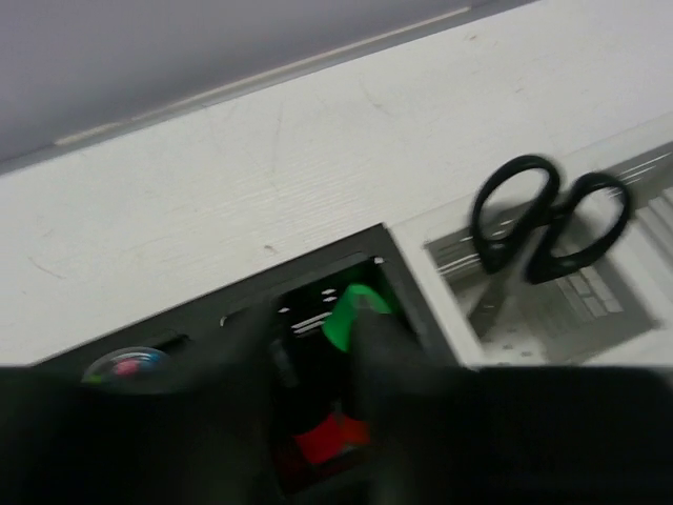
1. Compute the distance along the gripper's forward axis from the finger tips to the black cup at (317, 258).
3.9 centimetres
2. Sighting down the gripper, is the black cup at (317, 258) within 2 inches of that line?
yes
